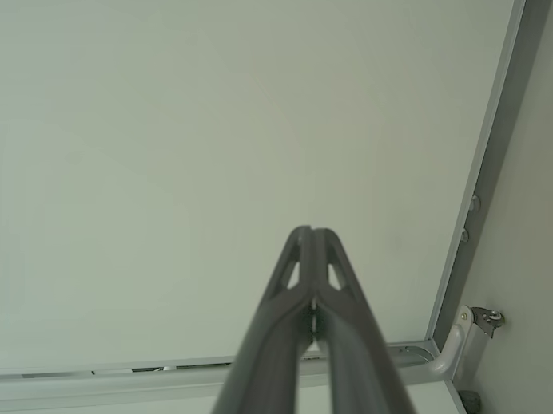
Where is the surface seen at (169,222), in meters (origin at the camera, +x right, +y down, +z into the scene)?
(-0.199, 0.030, 0.737)

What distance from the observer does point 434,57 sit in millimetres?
661

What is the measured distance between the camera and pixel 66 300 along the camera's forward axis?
794mm

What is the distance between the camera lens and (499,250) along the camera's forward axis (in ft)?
2.71

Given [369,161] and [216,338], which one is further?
[216,338]

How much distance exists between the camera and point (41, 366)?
0.87 m

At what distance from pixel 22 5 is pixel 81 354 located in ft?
2.24

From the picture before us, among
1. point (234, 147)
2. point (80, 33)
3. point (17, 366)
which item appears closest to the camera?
point (80, 33)

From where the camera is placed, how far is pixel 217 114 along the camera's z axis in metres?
0.66

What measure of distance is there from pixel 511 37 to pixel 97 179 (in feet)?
2.43

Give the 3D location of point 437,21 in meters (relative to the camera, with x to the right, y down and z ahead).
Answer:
(0.263, -0.303, 0.636)

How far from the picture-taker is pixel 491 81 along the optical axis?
67.6cm

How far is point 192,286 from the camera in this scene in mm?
810

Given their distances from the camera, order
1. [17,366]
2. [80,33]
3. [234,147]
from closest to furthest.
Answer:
[80,33] < [234,147] < [17,366]

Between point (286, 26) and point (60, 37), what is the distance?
32.9 cm

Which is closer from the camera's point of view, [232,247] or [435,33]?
[435,33]

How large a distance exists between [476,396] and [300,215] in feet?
2.10

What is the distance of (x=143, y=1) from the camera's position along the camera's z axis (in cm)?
57.1

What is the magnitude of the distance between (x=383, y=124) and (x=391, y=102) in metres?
0.04

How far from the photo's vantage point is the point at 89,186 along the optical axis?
2.280 ft

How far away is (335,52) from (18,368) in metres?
0.94

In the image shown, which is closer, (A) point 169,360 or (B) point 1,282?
(B) point 1,282

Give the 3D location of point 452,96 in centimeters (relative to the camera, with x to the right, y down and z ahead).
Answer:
(31.6, -19.9, 69.0)
